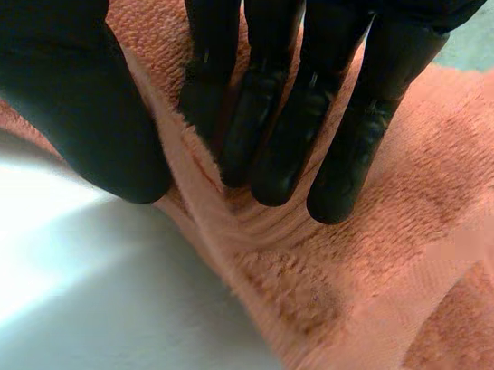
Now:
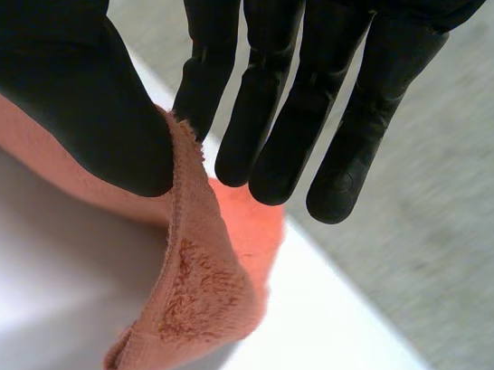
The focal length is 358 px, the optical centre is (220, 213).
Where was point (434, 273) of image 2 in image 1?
out of view
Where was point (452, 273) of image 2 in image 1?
out of view
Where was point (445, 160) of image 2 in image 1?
out of view
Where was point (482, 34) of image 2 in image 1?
out of view
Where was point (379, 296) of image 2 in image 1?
out of view
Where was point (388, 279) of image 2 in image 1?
out of view
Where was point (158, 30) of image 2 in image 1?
out of view
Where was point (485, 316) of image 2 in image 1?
out of view
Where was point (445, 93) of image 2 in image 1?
out of view
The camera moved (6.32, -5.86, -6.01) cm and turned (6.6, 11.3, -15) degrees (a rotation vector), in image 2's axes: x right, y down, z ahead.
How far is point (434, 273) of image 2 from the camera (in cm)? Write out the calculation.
Match in image 1: out of view, so can't triangulate
Estimated depth ≈ 56.9 cm
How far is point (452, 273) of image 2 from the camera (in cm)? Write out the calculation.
Match in image 1: out of view, so can't triangulate
Estimated depth ≈ 55.8 cm
